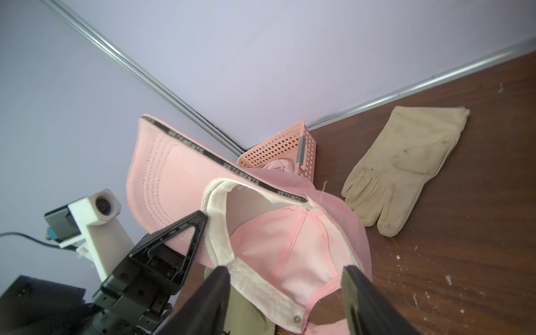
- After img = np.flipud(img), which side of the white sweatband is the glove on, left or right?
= right
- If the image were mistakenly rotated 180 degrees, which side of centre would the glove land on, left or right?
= left
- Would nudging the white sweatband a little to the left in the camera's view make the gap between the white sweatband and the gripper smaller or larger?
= larger
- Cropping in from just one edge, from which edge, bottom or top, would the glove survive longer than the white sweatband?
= bottom
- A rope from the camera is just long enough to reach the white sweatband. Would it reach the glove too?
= no
